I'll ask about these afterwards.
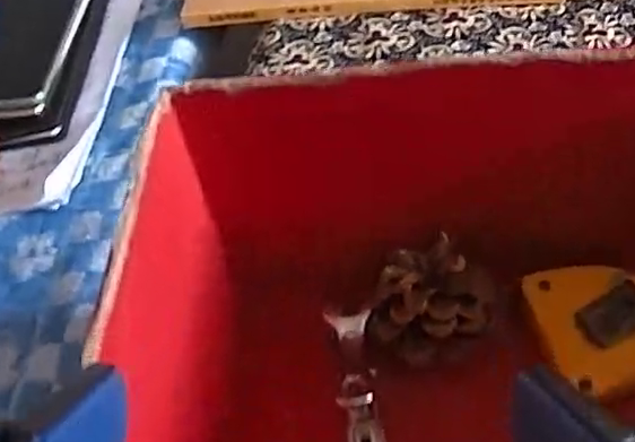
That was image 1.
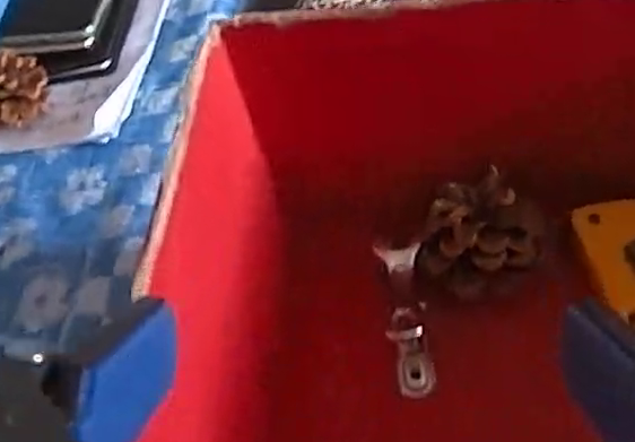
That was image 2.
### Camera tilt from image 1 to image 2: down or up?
down

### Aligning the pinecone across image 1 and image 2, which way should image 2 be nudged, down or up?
down

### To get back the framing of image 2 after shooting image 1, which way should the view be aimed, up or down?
down

